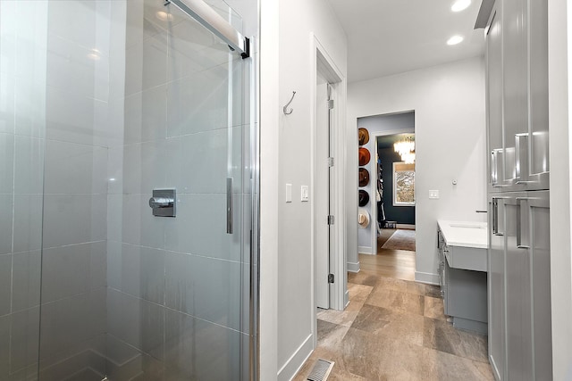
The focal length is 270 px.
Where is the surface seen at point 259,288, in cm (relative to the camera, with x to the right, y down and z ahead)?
(-13, 49, 135)

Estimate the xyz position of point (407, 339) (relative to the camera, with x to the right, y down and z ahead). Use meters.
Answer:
(0.97, 1.19, 2.16)

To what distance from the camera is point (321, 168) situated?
2789 millimetres

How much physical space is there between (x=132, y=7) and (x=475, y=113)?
12.2 ft

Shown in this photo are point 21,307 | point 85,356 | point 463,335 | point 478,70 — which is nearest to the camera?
point 21,307

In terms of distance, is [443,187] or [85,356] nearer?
[85,356]

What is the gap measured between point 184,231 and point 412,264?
4062mm

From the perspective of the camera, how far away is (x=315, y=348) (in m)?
2.06

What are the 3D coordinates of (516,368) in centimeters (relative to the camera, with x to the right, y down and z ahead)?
(103, 80, 122)

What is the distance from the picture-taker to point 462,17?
2695mm

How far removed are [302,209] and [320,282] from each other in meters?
1.21

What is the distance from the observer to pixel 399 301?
9.66 feet

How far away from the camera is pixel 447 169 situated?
3.53 metres

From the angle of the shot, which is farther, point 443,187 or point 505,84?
point 443,187

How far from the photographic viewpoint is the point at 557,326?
2.51 ft

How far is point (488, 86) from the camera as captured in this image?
1.73 m

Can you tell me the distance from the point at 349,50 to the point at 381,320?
3030 millimetres

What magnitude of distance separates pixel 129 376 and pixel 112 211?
1012 millimetres

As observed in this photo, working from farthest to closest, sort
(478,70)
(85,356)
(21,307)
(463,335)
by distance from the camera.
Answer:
(478,70) → (463,335) → (85,356) → (21,307)

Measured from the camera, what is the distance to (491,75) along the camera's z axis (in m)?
1.64

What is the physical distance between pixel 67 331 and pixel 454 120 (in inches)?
169

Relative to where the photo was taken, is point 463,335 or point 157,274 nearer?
point 157,274

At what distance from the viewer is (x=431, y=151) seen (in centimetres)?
363
